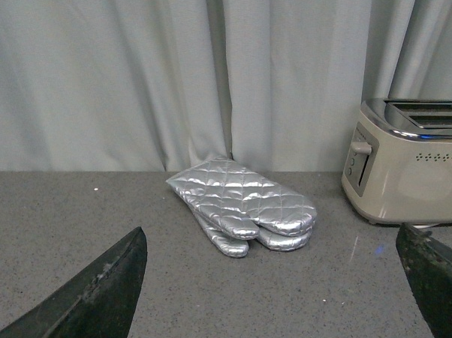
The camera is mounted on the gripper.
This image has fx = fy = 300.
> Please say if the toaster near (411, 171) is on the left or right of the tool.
Easy: right.
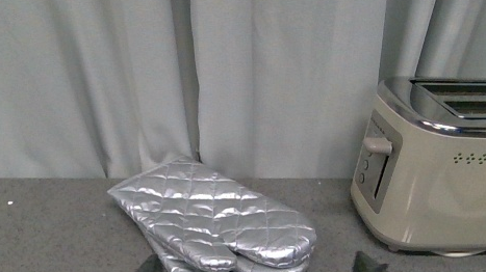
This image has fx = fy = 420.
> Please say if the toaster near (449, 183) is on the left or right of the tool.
Easy: right.
